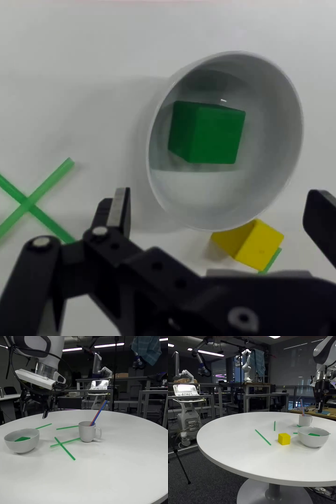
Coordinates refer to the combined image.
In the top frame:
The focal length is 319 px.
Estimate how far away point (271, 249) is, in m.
0.36
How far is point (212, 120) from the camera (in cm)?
28.2
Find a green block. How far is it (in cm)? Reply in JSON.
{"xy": [217, 135], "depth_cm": 28.8}
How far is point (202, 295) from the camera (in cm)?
7.9
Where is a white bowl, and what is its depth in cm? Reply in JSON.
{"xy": [215, 201], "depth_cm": 34.9}
